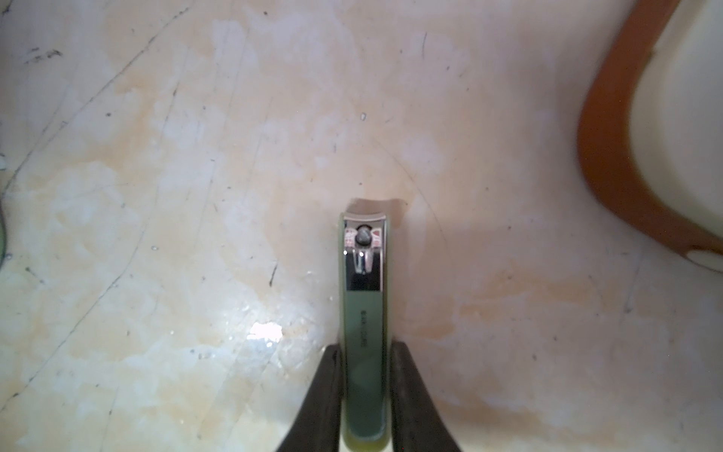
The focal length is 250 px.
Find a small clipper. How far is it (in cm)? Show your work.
Pixel: (362, 253)
Edge pixels: (341, 331), (388, 331)
Span in the image = 388 - 341 = 47 px
Real span ≈ 1.7 cm
Distance from the camera = focal length * real span / span in the image = 250 * 1.7 / 47 = 9.0 cm
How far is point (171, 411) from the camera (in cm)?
10.6
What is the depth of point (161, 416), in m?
0.107
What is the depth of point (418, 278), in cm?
9.9
